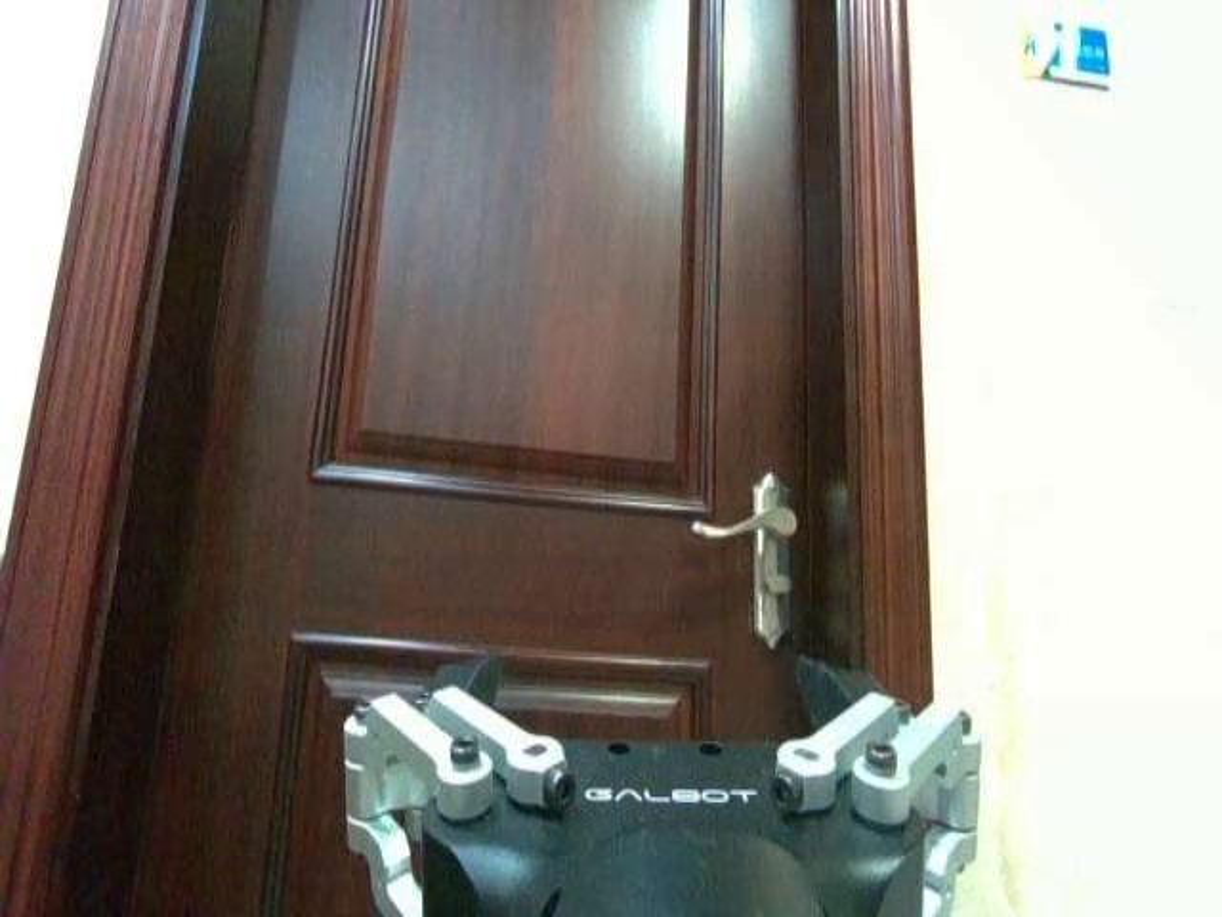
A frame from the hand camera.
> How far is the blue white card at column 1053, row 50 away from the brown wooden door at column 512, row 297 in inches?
27.6 in
